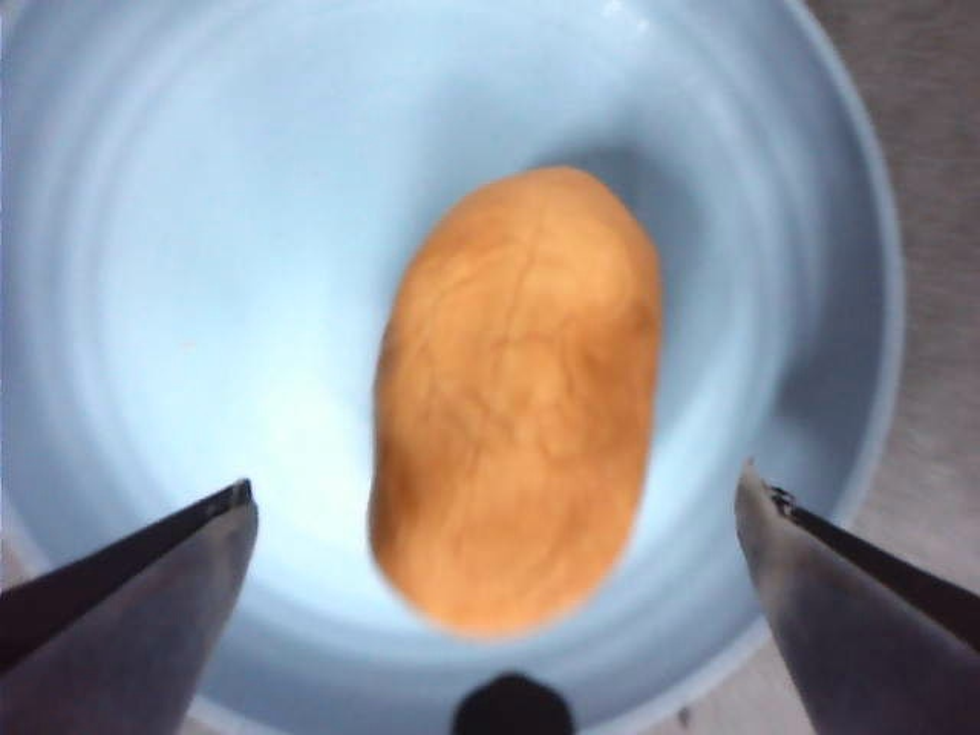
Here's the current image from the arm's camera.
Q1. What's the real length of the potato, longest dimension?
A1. approx. 8.2 centimeters

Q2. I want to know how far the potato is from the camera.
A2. approx. 10.9 centimeters

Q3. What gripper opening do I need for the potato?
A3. approx. 5.0 centimeters

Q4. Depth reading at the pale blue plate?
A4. approx. 16.2 centimeters

